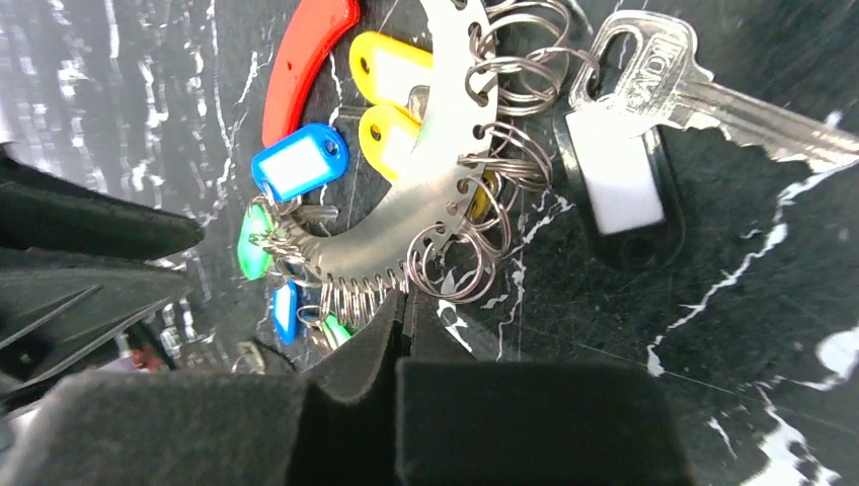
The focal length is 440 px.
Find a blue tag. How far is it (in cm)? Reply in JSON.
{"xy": [302, 162], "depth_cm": 16.8}
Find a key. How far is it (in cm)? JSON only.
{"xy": [670, 95], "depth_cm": 9.2}
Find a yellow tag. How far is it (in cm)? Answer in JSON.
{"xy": [389, 65], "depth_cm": 13.0}
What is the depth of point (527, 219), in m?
0.125
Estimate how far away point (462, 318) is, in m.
0.155
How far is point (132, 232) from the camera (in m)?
0.209
